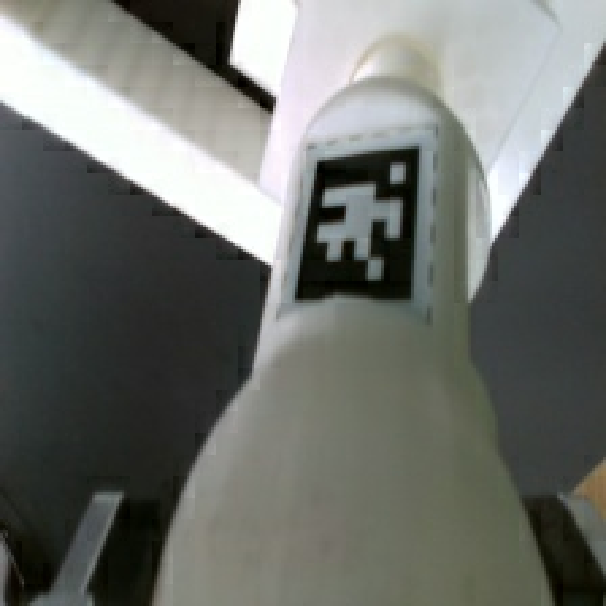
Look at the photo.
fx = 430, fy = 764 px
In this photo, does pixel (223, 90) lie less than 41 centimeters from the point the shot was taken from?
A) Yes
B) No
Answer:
A
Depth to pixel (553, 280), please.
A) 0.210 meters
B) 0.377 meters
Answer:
A
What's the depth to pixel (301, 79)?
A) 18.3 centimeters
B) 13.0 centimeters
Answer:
B
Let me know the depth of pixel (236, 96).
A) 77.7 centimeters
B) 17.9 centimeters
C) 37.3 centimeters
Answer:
B
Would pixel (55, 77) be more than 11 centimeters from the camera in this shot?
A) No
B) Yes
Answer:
B
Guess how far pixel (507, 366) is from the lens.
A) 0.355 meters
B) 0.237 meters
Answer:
B
